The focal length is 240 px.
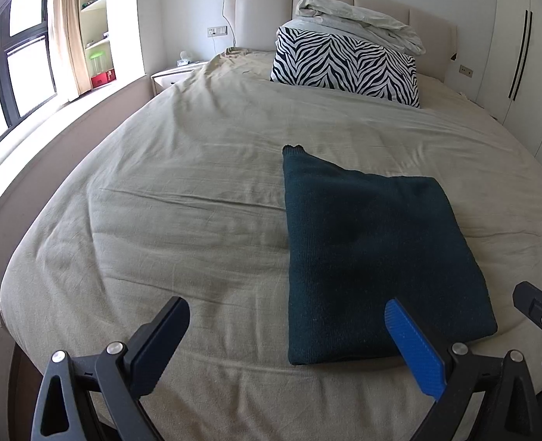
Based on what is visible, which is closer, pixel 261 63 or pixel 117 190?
pixel 117 190

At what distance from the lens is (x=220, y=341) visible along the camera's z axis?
20.3cm

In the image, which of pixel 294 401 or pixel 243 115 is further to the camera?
pixel 243 115

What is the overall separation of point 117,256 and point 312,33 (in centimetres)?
101.1

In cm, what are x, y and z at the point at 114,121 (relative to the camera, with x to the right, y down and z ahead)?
(-109.2, -69.2, 128.7)

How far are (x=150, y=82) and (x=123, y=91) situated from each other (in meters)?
0.358

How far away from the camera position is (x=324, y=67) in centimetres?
77.1

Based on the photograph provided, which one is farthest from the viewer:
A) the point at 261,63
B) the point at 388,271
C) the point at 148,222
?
the point at 261,63

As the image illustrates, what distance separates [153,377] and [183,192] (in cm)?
30.7

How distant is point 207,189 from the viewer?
349mm

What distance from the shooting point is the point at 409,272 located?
0.705 ft

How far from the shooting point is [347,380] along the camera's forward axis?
6.81 inches

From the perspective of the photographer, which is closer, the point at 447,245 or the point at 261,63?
the point at 447,245

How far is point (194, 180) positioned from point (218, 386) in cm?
29.2

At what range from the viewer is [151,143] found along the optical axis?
452 millimetres

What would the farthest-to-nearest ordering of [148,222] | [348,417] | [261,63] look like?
[261,63]
[148,222]
[348,417]

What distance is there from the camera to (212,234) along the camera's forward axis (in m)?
0.291

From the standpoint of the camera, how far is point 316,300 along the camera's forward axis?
190 mm

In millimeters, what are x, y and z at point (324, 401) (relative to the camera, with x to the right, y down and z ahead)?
(45, 158, 161)

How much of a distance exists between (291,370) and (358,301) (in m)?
0.087

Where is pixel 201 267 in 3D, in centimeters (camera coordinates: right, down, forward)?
(-7.9, 5.3, 25.9)

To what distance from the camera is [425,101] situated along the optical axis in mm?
812

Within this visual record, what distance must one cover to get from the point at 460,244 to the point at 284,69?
87.8 cm
